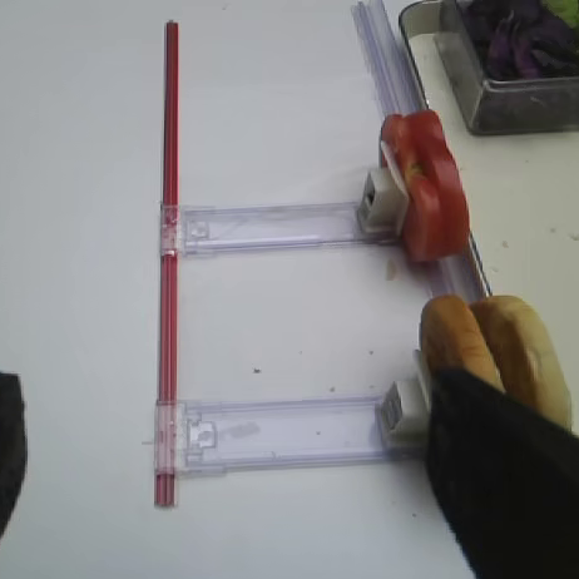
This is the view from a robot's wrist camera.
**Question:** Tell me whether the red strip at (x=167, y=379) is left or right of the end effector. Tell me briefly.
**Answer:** To line up with the red strip at (x=167, y=379), the gripper must shift left.

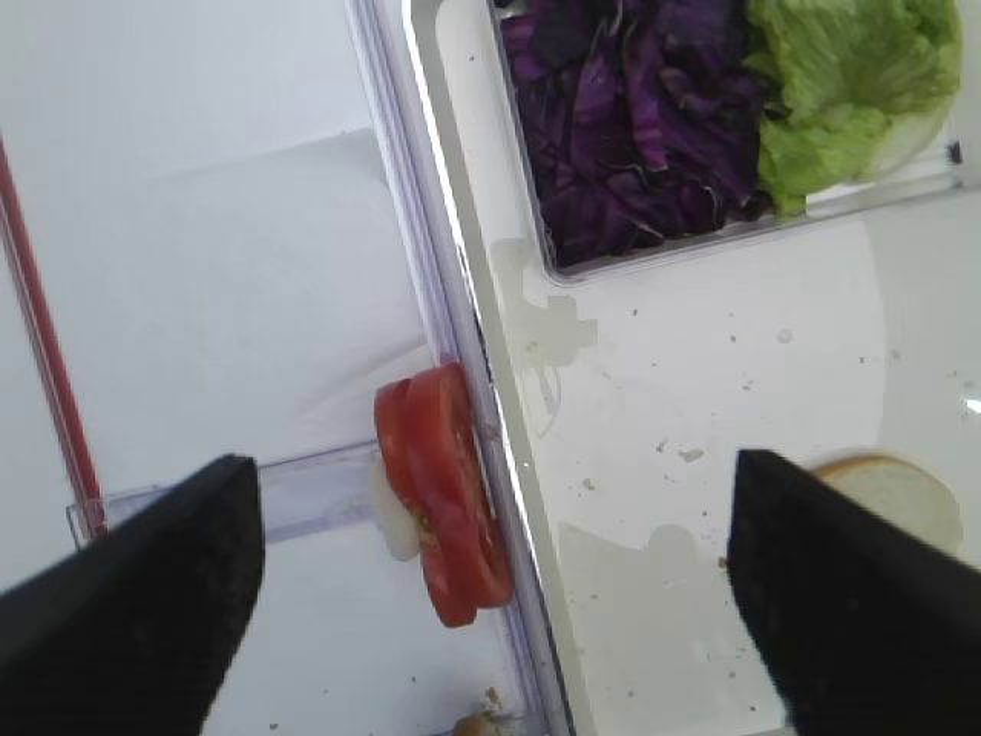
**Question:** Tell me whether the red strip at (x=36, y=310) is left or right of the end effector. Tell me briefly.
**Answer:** To line up with the red strip at (x=36, y=310), the gripper must shift left.

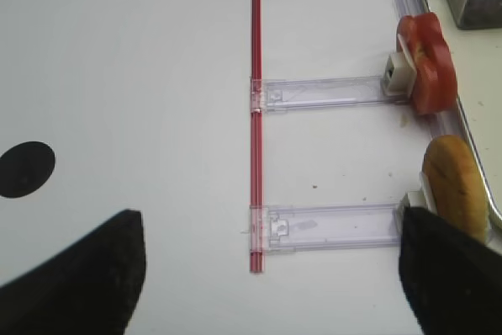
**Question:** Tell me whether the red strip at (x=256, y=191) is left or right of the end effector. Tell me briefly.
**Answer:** To line up with the red strip at (x=256, y=191), the gripper must shift left.

